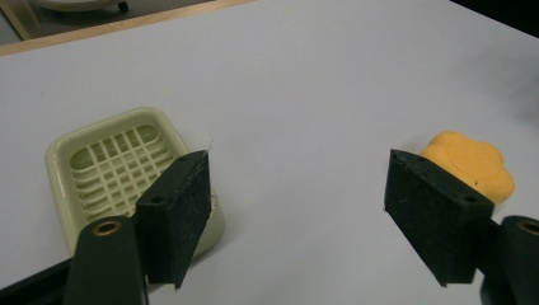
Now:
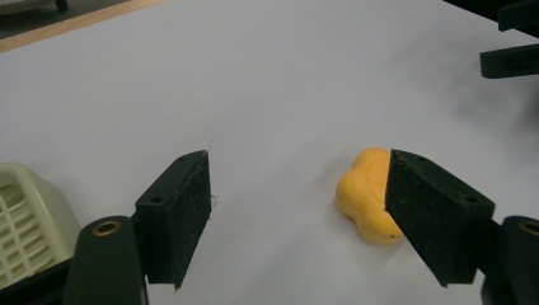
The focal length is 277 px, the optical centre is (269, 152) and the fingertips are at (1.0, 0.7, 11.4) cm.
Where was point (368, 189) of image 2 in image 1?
[448, 160]
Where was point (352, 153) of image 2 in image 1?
[423, 139]
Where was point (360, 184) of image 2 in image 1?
[440, 156]
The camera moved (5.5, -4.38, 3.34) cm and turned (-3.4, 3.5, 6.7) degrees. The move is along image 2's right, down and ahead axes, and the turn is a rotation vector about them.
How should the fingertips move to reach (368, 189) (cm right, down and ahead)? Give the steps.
In image 1: (448, 160)
Lens distortion: small
Corrected for the turn = (448, 160) rotated by (3.4, -3.5, -6.7) degrees = (424, 124)
Shift in y = 124 - 189 = -65 px
Pixels from centre = 124 - 152 = -28 px
Depth = (focal length * move down - pixels from centre * move ahead) / shift = (277 * (-4.38) - (-28) * 3.34) / (-65) = (-1213.26 - (-93.52)) / (-65) = -1119.74 / (-65) = 17.2 cm
Right of the camera = (x - centre x) * depth / focal length = (368 - 269) * 17.2 / 277 = 6.1 cm
Down from the camera = (y - centre y) * depth / focal length = (189 - 152) * 17.2 / 277 = 2.3 cm
Offset = (right, down, depth) - fingertips = (6.1, 2.3, 17.2) - (1.0, 0.7, 11.4) = (5.1, 1.6, 5.8) cm
Between the fingers? no
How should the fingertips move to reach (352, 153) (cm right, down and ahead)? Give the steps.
In image 1: (423, 139)
Lens distortion: small
Corrected for the turn = (423, 139) rotated by (3.4, -3.5, -6.7) degrees = (399, 107)
Shift in x = 399 - 352 = 47 px
Pixels from centre = 399 - 269 = 130 px
Depth = (focal length * move right - pixels from centre * move ahead) / shift = (277 * 5.5 - 130 * 3.34) / 47 = (1523.5 - 434.2) / 47 = 1089.3 / 47 = 23.2 cm
Right of the camera = (x - centre x) * depth / focal length = (352 - 269) * 23.2 / 277 = 7.0 cm
Down from the camera = (y - centre y) * depth / focal length = (153 - 152) * 23.2 / 277 = 0.1 cm
Offset = (right, down, depth) - fingertips = (7.0, 0.1, 23.2) - (1.0, 0.7, 11.4) = (6.0, -0.6, 11.8) cm
Between the fingers? no
